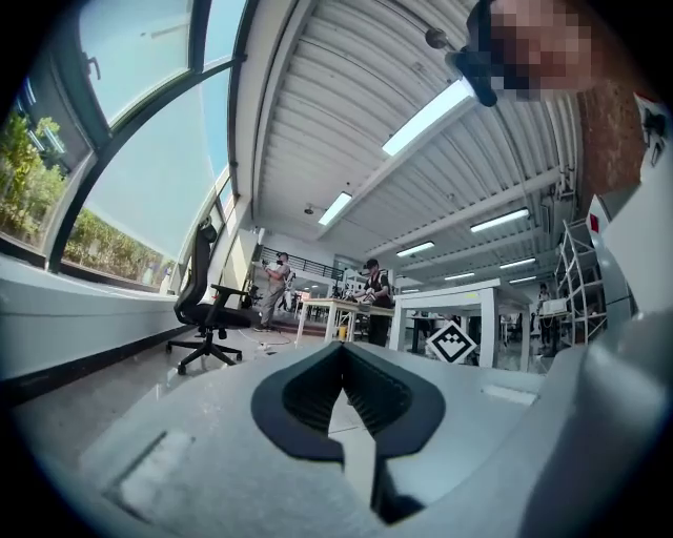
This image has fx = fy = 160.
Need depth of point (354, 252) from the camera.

It's about 516 cm away.

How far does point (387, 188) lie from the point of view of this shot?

I'd say 266 cm.

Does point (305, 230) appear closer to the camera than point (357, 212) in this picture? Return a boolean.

False

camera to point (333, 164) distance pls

I'd estimate 234 cm.

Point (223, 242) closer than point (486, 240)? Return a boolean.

True

